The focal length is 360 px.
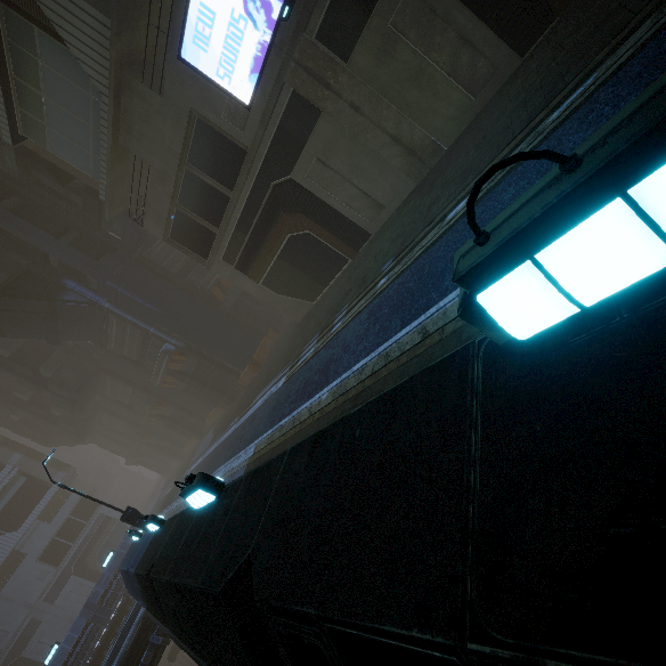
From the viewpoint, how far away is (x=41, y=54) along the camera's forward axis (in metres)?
15.2

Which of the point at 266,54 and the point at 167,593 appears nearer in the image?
the point at 167,593

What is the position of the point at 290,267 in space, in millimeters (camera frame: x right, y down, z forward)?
(-2275, -3482, 19343)

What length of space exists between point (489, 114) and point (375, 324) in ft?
23.5

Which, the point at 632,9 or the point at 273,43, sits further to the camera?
the point at 273,43

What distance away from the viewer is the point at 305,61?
39.7ft

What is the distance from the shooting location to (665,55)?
5.04 metres

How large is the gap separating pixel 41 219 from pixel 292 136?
21.0 m

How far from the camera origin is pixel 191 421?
3987 cm

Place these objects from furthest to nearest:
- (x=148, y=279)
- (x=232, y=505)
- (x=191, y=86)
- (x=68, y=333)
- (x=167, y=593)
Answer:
(x=68, y=333)
(x=148, y=279)
(x=191, y=86)
(x=167, y=593)
(x=232, y=505)

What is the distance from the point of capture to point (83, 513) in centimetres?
4897

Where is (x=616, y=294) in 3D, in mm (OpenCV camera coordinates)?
(948, -128, 1220)

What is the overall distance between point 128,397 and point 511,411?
44864mm

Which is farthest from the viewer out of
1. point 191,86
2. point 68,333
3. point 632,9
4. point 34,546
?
point 34,546

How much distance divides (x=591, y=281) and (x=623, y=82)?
6839mm

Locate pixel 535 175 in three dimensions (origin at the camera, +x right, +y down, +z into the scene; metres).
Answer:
(3.59, -2.80, 6.45)

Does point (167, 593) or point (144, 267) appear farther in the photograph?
point (144, 267)

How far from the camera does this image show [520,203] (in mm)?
1220

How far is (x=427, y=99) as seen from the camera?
1204 cm

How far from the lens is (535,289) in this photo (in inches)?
49.0

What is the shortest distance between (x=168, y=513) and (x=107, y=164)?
2600 centimetres

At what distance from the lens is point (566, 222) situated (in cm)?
109

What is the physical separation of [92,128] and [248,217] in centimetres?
830
